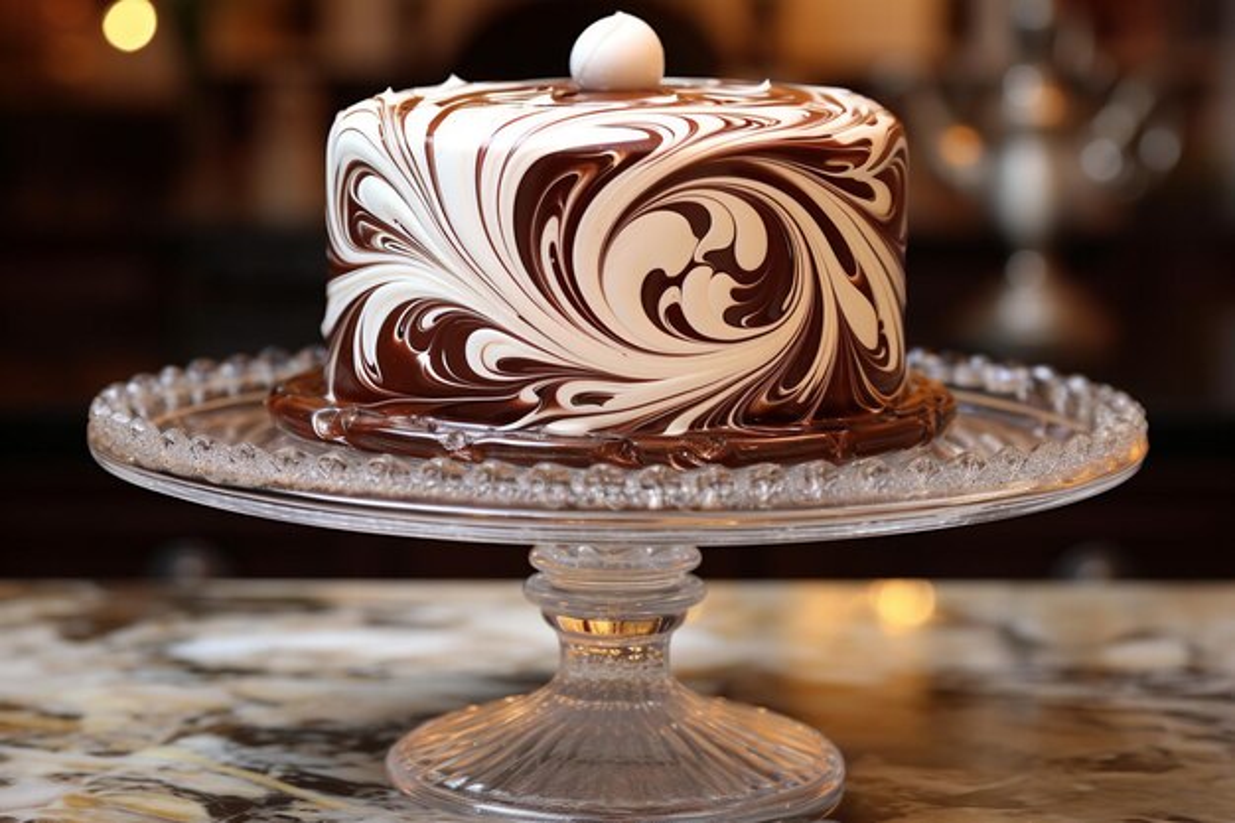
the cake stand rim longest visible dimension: 11.0 in
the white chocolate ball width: 1.1 in
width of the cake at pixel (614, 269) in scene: 6.6 in
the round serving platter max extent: 11.3 in
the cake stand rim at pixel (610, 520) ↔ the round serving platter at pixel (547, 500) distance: 0.8 in
